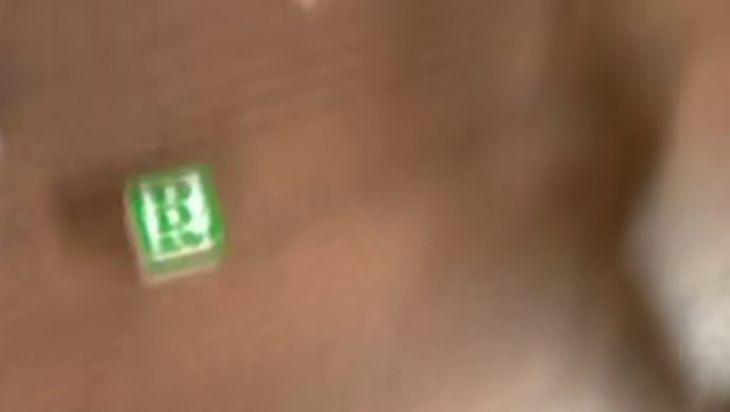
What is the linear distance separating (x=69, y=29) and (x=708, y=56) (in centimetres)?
36.8

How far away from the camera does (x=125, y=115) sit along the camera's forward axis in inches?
15.27

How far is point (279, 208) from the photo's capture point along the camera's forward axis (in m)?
0.397

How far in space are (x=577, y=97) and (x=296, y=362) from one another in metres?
0.220

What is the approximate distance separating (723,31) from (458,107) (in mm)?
212

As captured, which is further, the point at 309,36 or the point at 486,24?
the point at 486,24

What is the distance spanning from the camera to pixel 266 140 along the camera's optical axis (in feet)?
1.326

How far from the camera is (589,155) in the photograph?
0.459 m

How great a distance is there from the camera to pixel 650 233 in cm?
45.9

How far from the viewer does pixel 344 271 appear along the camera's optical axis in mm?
399

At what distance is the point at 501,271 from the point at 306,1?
169 millimetres

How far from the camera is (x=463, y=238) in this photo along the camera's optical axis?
0.422 meters

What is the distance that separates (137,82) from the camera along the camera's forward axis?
15.48 inches

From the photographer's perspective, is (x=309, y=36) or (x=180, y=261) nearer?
(x=180, y=261)

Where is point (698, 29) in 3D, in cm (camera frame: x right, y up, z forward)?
(21.7, 11.6, 51.0)

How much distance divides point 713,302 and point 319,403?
243 millimetres

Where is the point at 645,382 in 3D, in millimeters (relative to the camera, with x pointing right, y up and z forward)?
(155, -98, 433)

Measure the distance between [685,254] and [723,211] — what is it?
0.044 m

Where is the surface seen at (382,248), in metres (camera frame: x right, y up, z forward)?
(0.010, -0.021, 0.408)

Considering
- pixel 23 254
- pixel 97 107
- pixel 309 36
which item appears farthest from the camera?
pixel 309 36

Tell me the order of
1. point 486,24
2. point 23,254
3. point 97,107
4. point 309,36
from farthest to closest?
point 486,24 > point 309,36 > point 97,107 > point 23,254

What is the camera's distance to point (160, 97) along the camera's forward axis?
394 millimetres

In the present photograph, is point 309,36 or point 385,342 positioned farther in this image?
point 309,36
